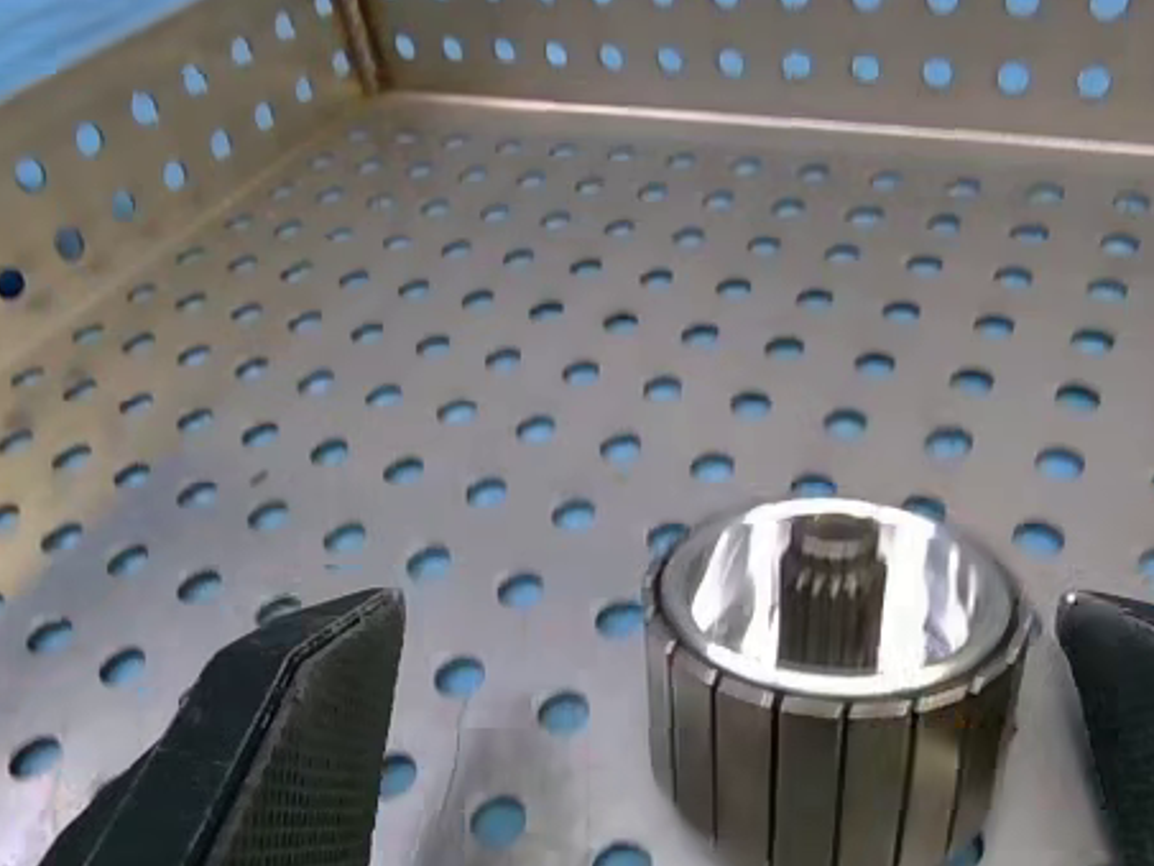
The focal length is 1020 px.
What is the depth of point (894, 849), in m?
0.09
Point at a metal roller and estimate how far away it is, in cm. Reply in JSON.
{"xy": [838, 691], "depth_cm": 8.6}
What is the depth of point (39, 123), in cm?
18.6
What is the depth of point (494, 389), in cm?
16.3
